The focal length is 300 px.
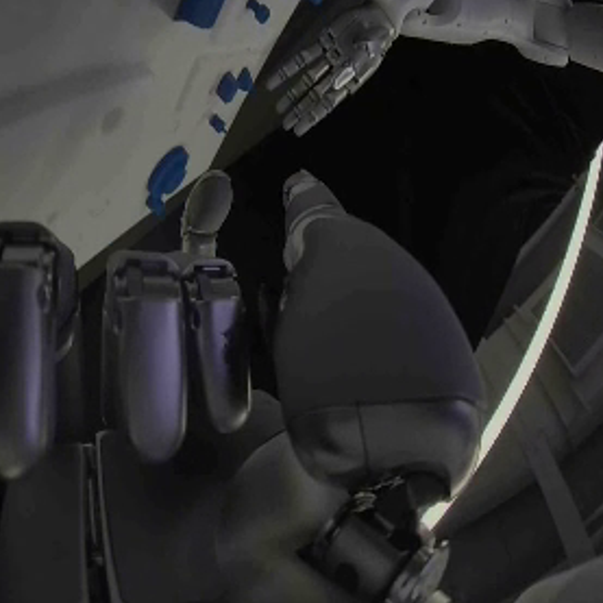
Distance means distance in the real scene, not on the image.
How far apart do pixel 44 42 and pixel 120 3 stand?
0.145 ft

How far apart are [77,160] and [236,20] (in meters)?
0.16

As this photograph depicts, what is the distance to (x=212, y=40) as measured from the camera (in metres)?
0.19

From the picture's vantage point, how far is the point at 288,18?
0.28m

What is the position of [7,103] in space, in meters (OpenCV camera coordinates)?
(-0.130, -0.065, 0.073)

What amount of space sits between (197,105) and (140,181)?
87mm

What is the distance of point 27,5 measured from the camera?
5.3cm

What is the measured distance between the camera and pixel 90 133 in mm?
137

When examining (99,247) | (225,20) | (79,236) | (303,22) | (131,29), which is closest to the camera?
(131,29)

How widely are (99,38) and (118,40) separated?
0.050ft

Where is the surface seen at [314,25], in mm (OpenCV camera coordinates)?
(36, -353, 390)

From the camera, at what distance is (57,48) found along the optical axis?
80 millimetres

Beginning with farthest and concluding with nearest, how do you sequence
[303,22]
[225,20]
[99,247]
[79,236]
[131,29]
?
[303,22] → [99,247] → [79,236] → [225,20] → [131,29]

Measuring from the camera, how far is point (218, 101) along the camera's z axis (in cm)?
28.7

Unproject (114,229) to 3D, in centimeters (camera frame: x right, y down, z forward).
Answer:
(-20.4, -5.7, 27.5)

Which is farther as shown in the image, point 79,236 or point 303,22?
point 303,22

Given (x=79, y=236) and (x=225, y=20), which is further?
(x=79, y=236)

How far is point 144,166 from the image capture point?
0.25 meters

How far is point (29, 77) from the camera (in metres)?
0.08

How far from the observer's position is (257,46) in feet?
0.87

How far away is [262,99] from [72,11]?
0.41 m

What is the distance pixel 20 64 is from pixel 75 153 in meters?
0.07

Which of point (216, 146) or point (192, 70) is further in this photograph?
point (216, 146)
